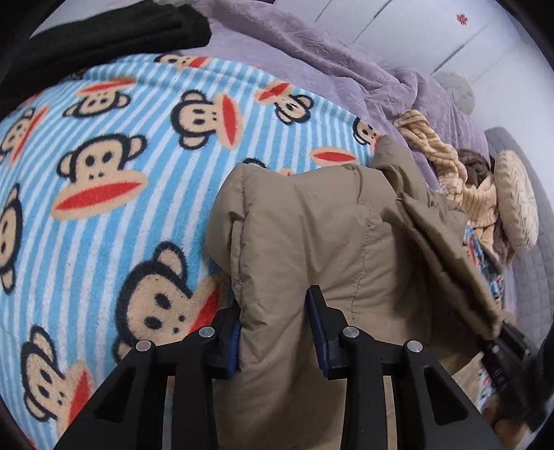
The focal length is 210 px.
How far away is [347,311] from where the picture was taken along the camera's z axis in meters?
0.134

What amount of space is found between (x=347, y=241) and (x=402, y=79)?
682 mm

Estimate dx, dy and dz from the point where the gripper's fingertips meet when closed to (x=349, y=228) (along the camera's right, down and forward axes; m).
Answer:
(0.048, -0.040, 0.008)

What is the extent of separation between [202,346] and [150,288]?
6.0cm

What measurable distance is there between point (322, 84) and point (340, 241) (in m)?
0.353

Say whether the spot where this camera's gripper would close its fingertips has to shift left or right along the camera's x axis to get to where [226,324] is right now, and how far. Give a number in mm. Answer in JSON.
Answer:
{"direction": "left", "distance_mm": 23}

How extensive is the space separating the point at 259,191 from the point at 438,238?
13.8cm

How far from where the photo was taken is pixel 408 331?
14.3cm

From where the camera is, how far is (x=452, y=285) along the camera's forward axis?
120 mm

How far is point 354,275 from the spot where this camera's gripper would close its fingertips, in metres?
0.053

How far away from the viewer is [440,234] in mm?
131

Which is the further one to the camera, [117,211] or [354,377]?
[117,211]

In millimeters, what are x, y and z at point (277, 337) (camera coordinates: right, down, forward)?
(-1, 46, 90)

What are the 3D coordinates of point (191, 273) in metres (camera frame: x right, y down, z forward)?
(-0.054, 0.023, 0.123)

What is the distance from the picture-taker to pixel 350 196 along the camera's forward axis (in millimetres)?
161

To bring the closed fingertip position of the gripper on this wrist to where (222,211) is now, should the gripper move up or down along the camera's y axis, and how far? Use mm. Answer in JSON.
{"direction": "up", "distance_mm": 48}

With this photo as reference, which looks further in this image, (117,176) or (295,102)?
(295,102)

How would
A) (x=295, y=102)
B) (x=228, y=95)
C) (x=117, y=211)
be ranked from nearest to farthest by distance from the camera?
(x=117, y=211) < (x=228, y=95) < (x=295, y=102)

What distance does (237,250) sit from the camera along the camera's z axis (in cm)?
10.3

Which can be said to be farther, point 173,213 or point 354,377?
point 173,213

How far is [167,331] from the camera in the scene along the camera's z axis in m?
0.103

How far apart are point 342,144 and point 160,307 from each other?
0.260 m

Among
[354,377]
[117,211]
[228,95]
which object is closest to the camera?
[354,377]

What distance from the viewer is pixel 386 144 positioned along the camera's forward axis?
22.0cm

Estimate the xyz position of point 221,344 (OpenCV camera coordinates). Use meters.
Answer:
(-0.023, 0.043, 0.075)

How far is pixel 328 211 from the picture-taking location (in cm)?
13.2

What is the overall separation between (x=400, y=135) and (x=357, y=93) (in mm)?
159
